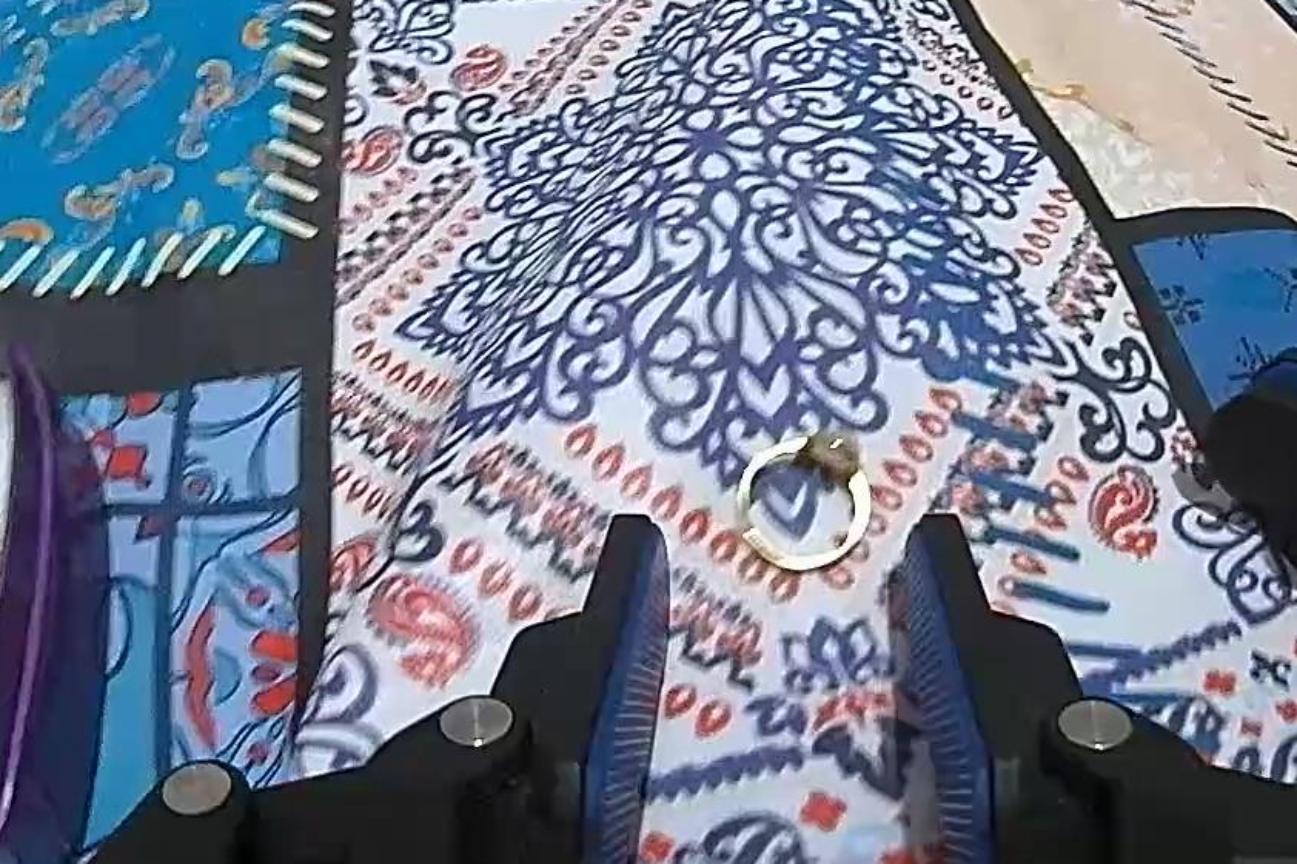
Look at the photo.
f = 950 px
Q: Before I pick it up, is the jewelry near (834,458) wider than 50 mm? (Y/N)
A: N.
Q: Depth comparison between the patchwork bedspread near (475,76) and the jewelry near (834,458): which is farther?
A: The patchwork bedspread.
Q: How far do you reckon the patchwork bedspread near (475,76) is from the jewelry near (834,458)? Roughly is fine.
A: 153 mm.
